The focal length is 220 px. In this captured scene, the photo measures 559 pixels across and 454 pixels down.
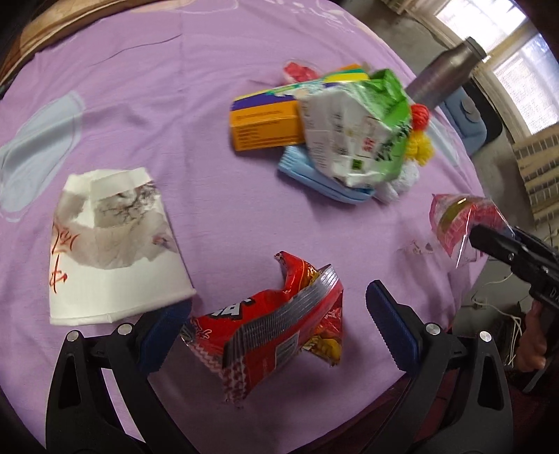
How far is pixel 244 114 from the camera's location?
0.137 m

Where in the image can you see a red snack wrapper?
[275,324]

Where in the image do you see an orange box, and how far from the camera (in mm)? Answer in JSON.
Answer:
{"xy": [265, 129], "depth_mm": 139}

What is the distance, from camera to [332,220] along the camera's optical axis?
17.1 cm

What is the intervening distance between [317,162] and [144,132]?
139 millimetres

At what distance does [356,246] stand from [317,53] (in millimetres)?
285

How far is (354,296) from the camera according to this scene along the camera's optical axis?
159 mm

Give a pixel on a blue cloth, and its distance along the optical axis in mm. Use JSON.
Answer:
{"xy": [315, 174], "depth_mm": 148}

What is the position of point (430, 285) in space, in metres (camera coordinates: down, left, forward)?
(0.068, -0.167, 0.190)

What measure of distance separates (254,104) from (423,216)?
0.723 ft

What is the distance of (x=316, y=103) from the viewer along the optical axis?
0.369ft

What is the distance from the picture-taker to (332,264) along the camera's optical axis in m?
0.161

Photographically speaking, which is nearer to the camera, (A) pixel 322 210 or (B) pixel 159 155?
(B) pixel 159 155

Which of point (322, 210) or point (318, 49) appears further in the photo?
point (318, 49)

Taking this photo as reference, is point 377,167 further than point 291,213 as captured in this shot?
No

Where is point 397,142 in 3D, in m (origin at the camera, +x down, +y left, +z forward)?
(-0.056, -0.080, 0.124)

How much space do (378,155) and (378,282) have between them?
0.264ft

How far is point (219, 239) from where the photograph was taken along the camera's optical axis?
0.139m

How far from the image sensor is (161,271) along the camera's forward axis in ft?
0.296

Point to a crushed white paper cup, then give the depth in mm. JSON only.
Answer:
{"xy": [111, 244], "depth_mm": 81}

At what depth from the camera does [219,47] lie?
0.194 metres
